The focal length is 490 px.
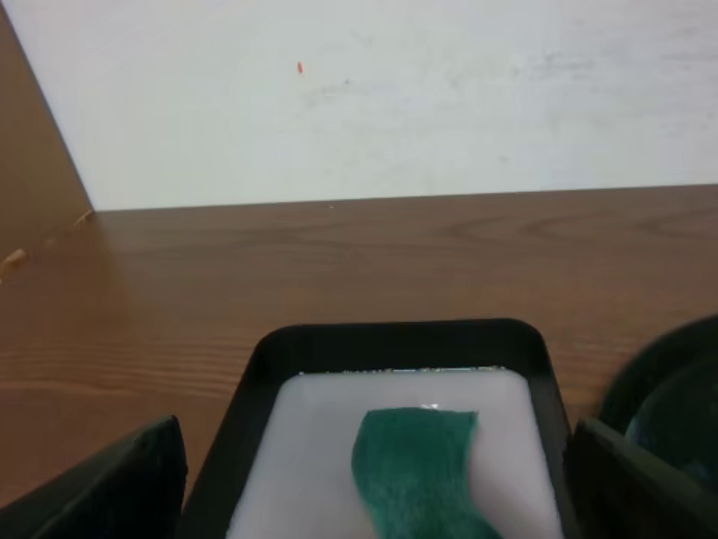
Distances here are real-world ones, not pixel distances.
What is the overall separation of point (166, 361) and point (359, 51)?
0.377 m

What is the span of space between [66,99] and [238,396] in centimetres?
54.0

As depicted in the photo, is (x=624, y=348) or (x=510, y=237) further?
(x=510, y=237)

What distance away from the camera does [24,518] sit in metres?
0.062

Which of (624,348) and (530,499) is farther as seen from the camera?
(624,348)

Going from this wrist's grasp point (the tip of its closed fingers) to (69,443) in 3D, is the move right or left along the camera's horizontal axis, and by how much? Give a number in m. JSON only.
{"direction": "left", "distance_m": 0.199}

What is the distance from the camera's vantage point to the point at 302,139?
0.601m

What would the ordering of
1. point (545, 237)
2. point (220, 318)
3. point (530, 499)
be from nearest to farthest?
point (530, 499) < point (220, 318) < point (545, 237)

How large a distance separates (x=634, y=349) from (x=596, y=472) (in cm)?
28.6

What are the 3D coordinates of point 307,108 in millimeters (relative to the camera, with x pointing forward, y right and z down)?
(580, -61, -191)

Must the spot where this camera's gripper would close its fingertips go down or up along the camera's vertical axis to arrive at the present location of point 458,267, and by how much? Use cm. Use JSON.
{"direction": "up", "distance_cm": 3.6}

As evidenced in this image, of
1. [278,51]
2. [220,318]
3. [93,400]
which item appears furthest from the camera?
[278,51]

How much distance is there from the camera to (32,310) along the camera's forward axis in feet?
1.631

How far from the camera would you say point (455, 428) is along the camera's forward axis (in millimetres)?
261

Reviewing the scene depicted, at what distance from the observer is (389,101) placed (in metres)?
0.558

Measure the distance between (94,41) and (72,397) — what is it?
17.14 inches

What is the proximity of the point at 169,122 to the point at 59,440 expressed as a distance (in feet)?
1.369

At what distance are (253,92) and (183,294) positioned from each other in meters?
0.258

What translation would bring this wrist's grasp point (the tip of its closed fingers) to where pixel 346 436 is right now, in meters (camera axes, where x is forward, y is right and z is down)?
(0.206, -0.010, 0.069)

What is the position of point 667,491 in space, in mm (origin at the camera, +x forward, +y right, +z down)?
(70, 46, 33)

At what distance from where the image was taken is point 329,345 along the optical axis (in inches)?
13.39

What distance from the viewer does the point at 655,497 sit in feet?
0.234

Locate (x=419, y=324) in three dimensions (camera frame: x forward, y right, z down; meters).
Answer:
(0.324, 0.041, 0.037)

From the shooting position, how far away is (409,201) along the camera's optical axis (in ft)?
1.973

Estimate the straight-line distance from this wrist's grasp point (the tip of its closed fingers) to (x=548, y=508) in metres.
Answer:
0.196

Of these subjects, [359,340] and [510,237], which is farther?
[510,237]

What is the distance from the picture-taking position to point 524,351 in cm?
31.3
